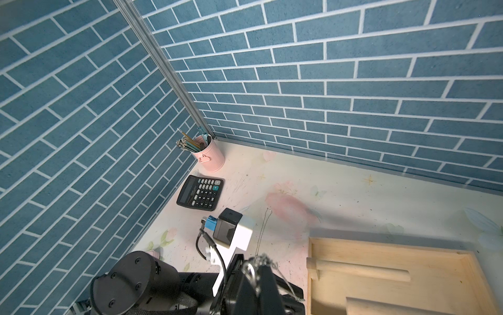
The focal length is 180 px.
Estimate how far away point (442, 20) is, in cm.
27.0
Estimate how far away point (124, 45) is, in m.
0.543
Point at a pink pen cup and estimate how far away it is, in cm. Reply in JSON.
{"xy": [210, 158], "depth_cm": 67.0}
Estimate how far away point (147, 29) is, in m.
0.569
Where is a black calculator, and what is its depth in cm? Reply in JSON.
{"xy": [200, 194], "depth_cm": 64.9}
